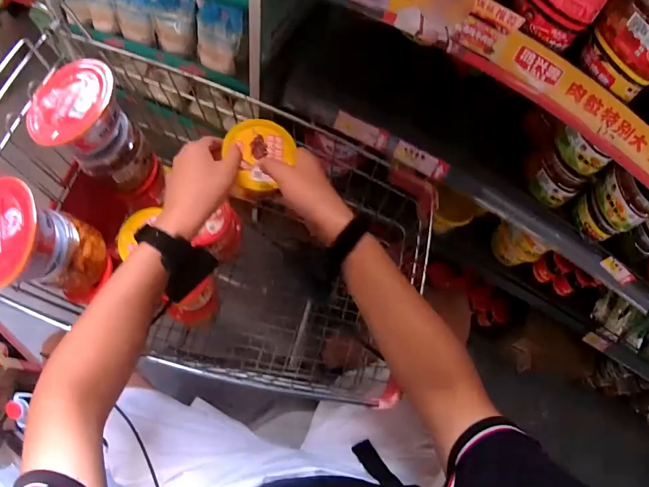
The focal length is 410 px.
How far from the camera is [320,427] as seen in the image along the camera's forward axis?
653 millimetres

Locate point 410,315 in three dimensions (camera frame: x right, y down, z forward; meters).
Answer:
(0.094, 0.078, 0.432)

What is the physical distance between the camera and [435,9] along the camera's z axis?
1.415ft

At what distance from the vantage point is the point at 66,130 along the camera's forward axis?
1.400 ft

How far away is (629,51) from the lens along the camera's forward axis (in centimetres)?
35.3

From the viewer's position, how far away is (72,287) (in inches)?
18.96

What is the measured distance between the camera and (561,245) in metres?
0.70

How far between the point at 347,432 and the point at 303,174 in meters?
0.43

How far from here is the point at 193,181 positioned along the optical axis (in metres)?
0.43

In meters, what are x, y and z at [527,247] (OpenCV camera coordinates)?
(0.417, 0.015, 0.759)

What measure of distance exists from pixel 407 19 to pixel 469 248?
0.64 metres

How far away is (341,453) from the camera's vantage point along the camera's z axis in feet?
1.92

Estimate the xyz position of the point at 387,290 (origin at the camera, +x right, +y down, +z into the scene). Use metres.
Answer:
(0.068, 0.051, 0.435)

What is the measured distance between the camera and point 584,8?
35.2 centimetres
